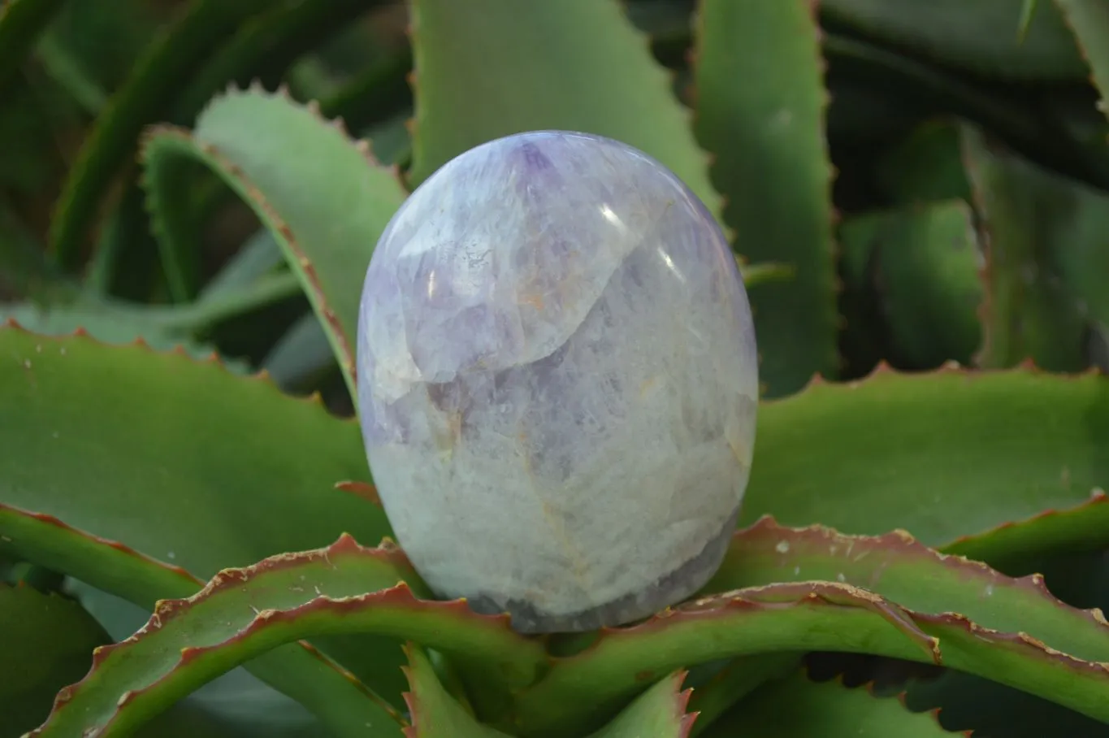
Q1. Looking at this photo, would you say the surface at (1007, 340) is nearer to the camera than the polished amethyst stone? True or false?
A1. False.

Q2. Tell me the distance from the viewpoint to the surface at (219, 427). I need it in inches.
A2. 17.4 in.

Q3. From the camera, how far is the surface at (337, 443)? I need it in inches.
A3. 17.7 in.

